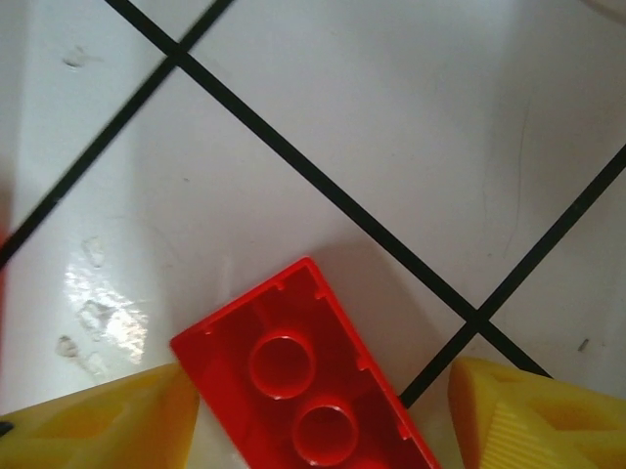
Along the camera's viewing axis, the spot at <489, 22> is 3.7 inches out.
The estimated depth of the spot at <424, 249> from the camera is 3.8 inches.
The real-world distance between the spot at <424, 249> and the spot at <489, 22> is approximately 2.3 inches.
